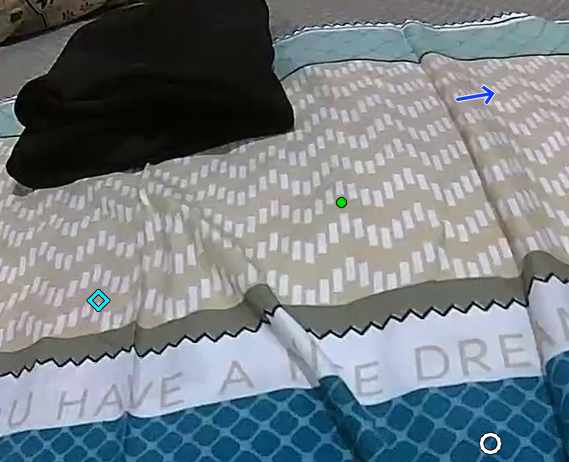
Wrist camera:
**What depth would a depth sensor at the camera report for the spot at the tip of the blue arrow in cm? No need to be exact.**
roughly 44 centimeters

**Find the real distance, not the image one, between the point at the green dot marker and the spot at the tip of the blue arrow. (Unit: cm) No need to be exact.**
roughly 17 centimeters

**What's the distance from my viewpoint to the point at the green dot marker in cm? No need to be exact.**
roughly 35 centimeters

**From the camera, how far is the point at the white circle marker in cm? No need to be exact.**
roughly 22 centimeters

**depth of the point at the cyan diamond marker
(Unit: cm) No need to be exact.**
roughly 33 centimeters

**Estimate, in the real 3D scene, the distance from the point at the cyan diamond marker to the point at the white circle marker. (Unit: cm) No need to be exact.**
roughly 21 centimeters

